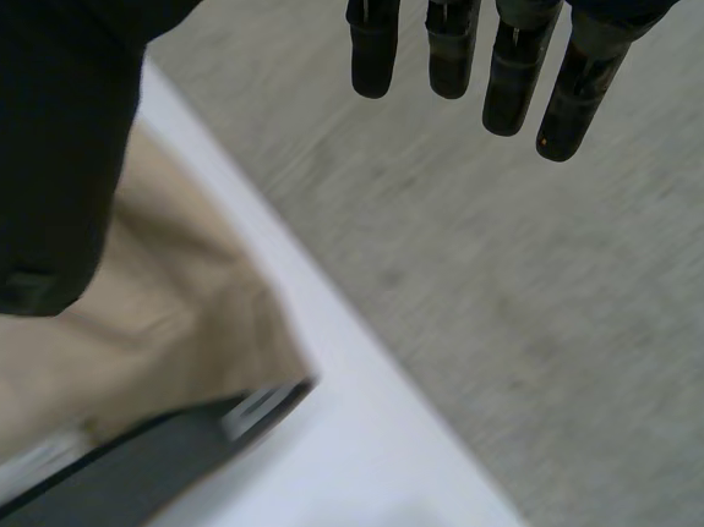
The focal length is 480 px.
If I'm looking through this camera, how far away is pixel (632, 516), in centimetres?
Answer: 55.2 centimetres
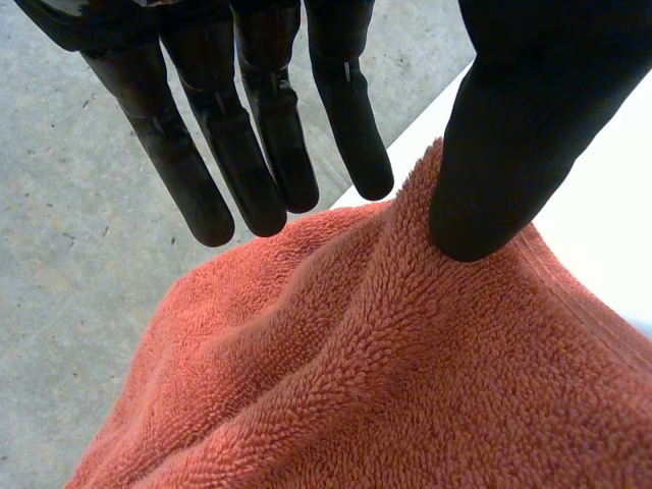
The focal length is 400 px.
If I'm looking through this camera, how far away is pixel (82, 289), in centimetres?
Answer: 39.2 centimetres
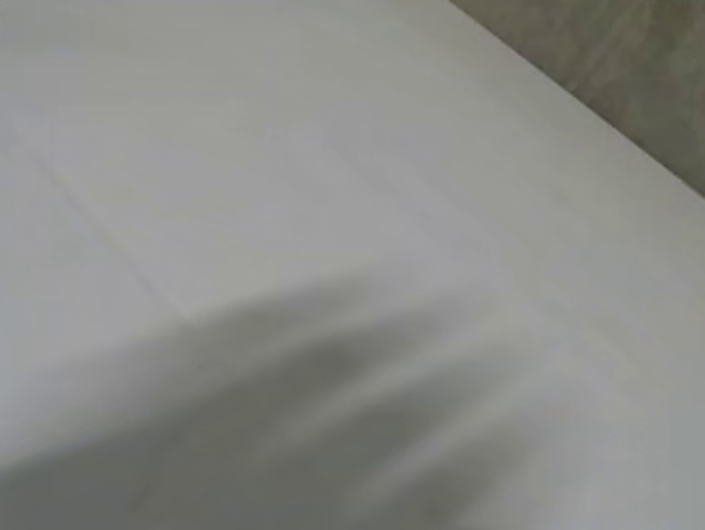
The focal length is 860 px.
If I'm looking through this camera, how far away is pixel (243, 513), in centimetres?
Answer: 19.4 centimetres
